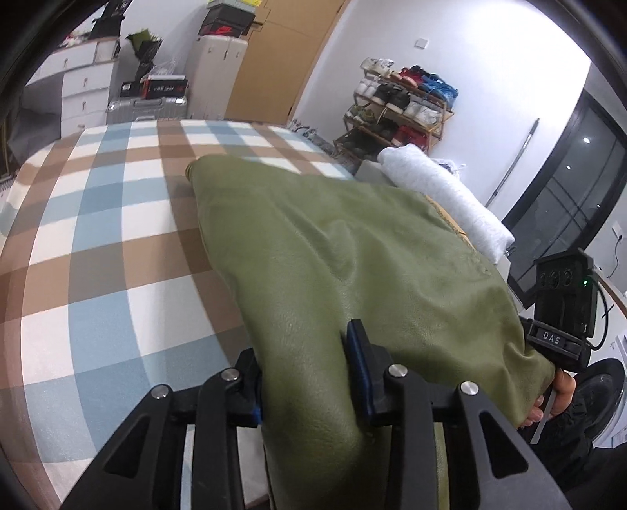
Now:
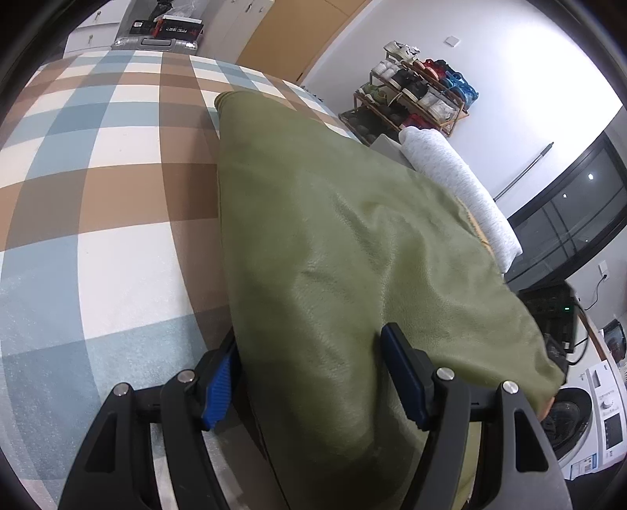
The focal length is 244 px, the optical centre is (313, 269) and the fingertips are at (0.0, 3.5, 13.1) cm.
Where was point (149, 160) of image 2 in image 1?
[168, 230]
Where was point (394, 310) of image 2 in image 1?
[358, 309]
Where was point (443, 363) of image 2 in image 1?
[408, 356]
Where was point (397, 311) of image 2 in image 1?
[361, 309]
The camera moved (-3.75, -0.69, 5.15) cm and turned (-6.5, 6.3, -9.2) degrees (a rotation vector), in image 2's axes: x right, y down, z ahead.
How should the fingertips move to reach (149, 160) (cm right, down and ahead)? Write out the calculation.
Same point in image 1: (168, 230)
Lens distortion: too large to triangulate
Depth ≈ 13.3 cm
Right of the camera ≈ -11.8 cm
Down from the camera ≈ -7.8 cm
Offset = (right, down, depth) - fingertips = (-11.8, -7.8, 13.3) - (0.0, 3.5, 13.1) = (-11.8, -11.3, 0.2) cm
Would closing now pinch that exact spot? no
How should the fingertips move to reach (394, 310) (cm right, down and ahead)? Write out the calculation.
Same point in image 1: (358, 309)
Lens distortion: small
Without the rotation = (358, 309) rotated by (6.5, -6.3, 9.2) degrees = (326, 285)
Disparity in x = 326 - 394 = -68 px
Pixels from centre = 326 - 313 = 13 px
Depth = (focal length · move right - pixels from centre · move ahead) / disparity = (244 · (-3.75) - 13 · 5.15) / (-68) = (-915 - 66.95) / (-68) = -981.95 / (-68) = 14.4 cm
Right of the camera ≈ 5.0 cm
Down from the camera ≈ 2.6 cm
Offset = (right, down, depth) - fingertips = (5.0, 2.6, 14.4) - (0.0, 3.5, 13.1) = (5.0, -0.9, 1.3) cm
Would closing now pinch that exact spot? no
